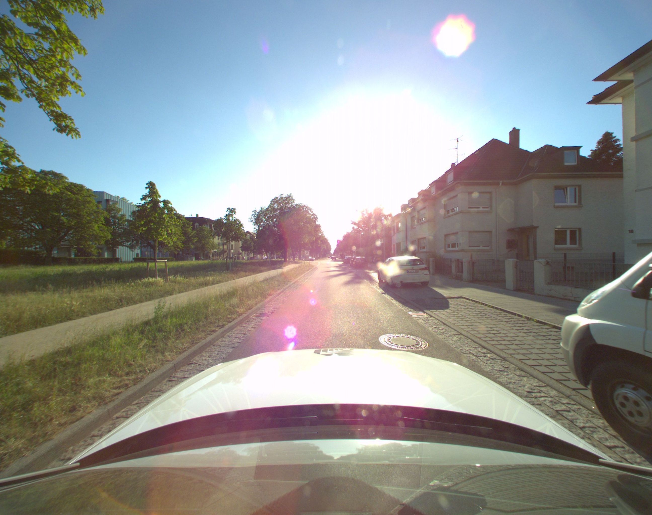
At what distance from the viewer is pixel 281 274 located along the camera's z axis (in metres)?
17.2

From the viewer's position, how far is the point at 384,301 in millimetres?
8101

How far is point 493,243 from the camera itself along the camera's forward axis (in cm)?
1892

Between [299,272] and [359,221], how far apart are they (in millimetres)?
48209

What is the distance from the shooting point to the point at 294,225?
3919cm

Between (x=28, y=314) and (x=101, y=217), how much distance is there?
33.3m

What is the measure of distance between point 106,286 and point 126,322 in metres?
6.41

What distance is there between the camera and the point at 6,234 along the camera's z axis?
2381 cm

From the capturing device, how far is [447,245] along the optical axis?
21877 millimetres

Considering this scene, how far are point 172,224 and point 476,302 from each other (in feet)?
42.9

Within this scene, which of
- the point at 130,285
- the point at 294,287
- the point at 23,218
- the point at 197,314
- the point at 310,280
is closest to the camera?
the point at 197,314

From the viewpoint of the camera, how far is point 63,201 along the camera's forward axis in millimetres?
26825

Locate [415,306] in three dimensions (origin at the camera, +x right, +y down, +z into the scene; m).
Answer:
(2.60, 1.51, 7.45)

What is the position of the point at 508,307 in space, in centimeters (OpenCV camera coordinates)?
(477, 135, 652)

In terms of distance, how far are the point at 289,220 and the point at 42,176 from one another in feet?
105

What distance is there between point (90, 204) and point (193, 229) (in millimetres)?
30028

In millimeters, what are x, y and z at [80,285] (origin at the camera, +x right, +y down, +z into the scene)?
(-8713, 1026, 8501)

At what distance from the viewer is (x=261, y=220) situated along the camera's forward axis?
4019 centimetres

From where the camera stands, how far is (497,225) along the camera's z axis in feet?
62.0

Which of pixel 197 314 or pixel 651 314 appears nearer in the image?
pixel 651 314

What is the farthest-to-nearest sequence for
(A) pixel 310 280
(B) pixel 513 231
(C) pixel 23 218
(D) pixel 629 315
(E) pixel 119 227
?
1. (E) pixel 119 227
2. (C) pixel 23 218
3. (B) pixel 513 231
4. (A) pixel 310 280
5. (D) pixel 629 315

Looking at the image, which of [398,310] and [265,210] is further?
[265,210]

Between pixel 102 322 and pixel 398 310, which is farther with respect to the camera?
pixel 398 310
